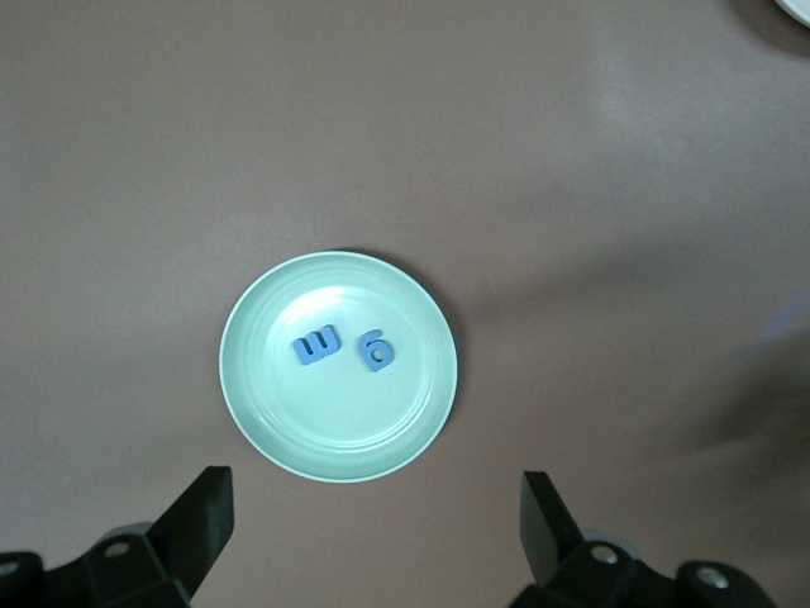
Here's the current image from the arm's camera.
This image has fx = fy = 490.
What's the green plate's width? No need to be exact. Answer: 20 centimetres
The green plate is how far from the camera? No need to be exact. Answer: 43 centimetres
